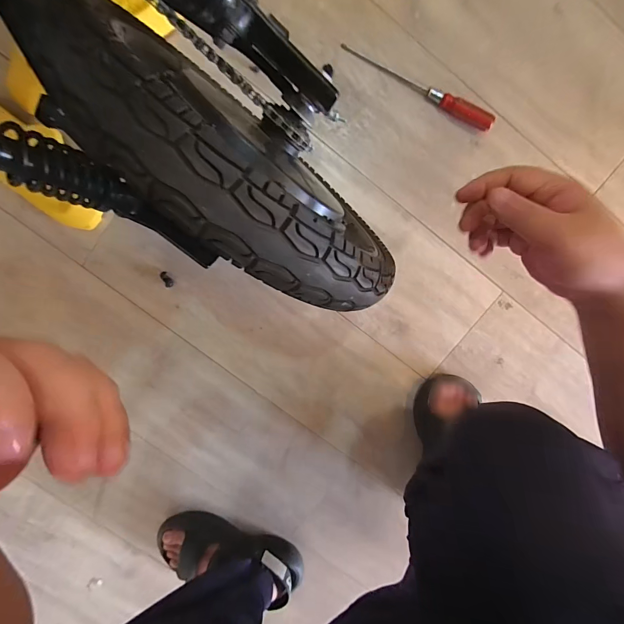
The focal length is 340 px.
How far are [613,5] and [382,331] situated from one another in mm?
588

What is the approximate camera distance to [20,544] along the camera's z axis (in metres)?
0.636

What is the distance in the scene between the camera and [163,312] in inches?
23.21

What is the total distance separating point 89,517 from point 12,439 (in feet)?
2.425

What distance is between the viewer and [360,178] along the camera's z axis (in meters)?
0.555

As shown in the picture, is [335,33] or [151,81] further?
[335,33]

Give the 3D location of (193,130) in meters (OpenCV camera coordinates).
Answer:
(-0.068, -0.104, 0.197)

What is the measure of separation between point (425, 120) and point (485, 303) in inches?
12.29

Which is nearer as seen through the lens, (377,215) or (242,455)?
(377,215)

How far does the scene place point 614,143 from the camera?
1.778 ft

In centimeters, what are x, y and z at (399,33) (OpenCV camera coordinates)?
(13.1, -41.6, 51.5)

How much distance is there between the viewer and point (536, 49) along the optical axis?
521mm

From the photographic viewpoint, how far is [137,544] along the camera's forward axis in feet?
2.177

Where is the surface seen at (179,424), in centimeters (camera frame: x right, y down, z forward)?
(-24.7, 21.0, 64.2)

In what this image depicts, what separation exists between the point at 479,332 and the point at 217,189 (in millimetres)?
540

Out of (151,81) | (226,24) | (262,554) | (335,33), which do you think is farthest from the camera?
(262,554)

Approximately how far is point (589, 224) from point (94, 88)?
1.046 ft

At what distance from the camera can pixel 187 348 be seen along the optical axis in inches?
23.78

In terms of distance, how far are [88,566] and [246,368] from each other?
1.669ft

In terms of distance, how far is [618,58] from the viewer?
0.509 m

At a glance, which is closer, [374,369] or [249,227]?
[249,227]

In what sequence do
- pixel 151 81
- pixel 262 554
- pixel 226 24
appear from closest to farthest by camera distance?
pixel 151 81 → pixel 226 24 → pixel 262 554

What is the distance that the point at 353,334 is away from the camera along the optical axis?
0.595 metres
